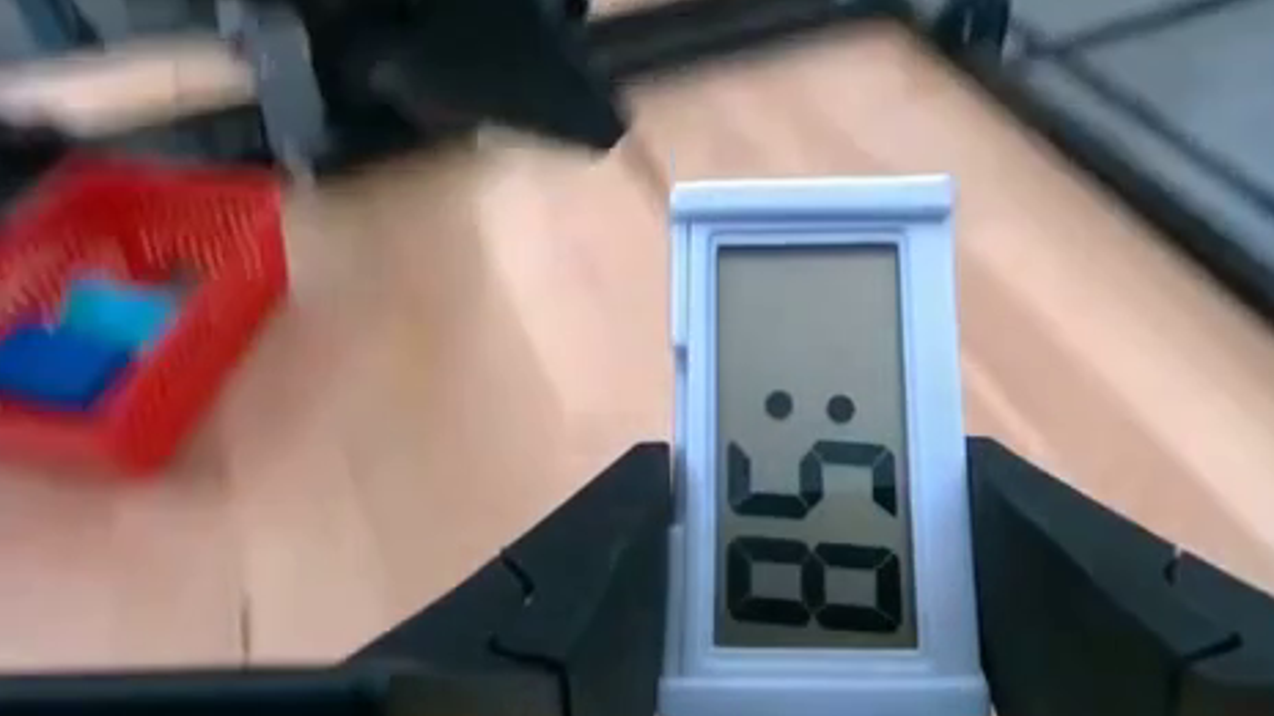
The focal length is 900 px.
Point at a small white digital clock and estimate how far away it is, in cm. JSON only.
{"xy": [825, 632], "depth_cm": 9.5}
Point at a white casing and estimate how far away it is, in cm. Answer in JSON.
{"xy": [737, 687], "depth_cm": 9.1}
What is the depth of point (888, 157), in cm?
54.7
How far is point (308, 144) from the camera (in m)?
0.521
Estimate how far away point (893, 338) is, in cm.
10.3
